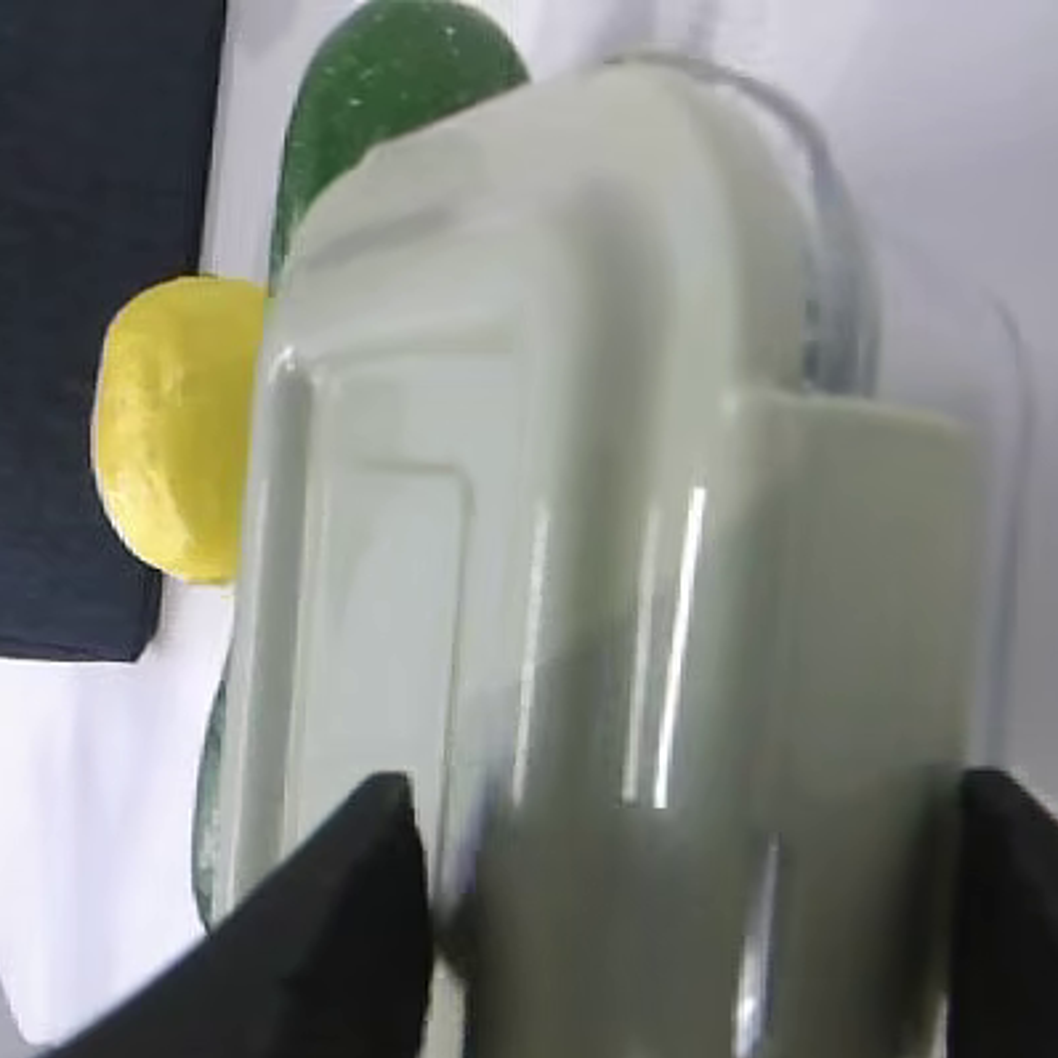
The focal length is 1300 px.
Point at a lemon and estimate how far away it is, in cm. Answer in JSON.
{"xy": [171, 418], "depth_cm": 27.3}
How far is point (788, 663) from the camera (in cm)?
9.1
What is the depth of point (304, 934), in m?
0.088
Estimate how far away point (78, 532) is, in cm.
37.1
